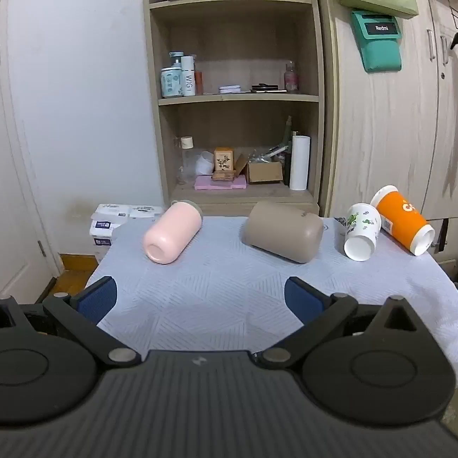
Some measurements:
Q: Pulling a string tight with the pink cup at <168, 237> as the anchor and the taupe cup at <287, 231> as the far end, which way does it stretch in the image, right or left?
A: right
Q: Mirror the photo across its vertical centre line. From the orange cup at <402, 221>, which way is the taupe cup at <287, 231> now, right or left?
A: right
Q: Sweeping the orange cup at <402, 221> closer to the pink cup at <168, 237>: fingers go on which side of the orange cup at <402, 221>, right or left, in the camera view?
A: right
